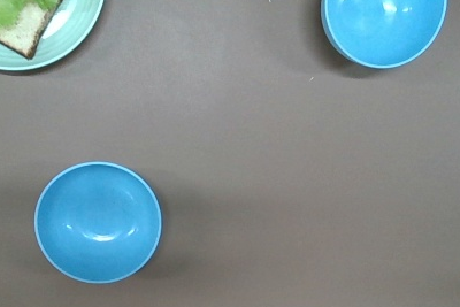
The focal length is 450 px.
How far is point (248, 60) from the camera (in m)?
0.515
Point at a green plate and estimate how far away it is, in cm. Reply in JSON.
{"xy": [87, 4], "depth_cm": 47.8}
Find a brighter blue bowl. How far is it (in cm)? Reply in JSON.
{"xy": [384, 1], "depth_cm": 50.7}
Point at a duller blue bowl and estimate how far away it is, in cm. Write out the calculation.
Location: (98, 222)
Opposite edges: (35, 223), (161, 223)
Size in the image = 161 - 35 = 126 px
Actual size ≈ 13.4 cm
Depth = focal length * actual size / size in the image = 450 * 13.4 / 126 = 47.9 cm
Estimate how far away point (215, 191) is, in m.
0.540
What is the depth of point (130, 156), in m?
0.523
